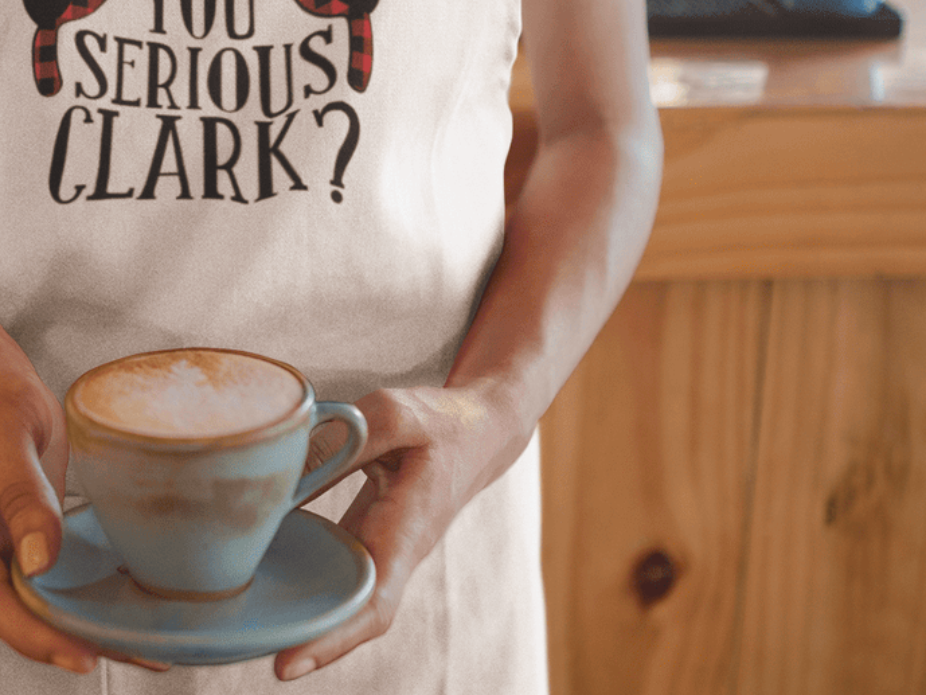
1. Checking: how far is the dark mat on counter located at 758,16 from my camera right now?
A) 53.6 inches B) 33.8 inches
A
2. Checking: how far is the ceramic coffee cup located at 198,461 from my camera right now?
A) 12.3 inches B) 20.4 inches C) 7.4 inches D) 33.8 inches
D
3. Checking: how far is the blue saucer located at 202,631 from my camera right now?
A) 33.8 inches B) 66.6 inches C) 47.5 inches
A
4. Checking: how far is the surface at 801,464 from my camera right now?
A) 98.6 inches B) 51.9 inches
B
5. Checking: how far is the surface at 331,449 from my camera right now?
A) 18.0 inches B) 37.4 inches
B
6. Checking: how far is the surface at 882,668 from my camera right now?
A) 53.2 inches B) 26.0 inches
A
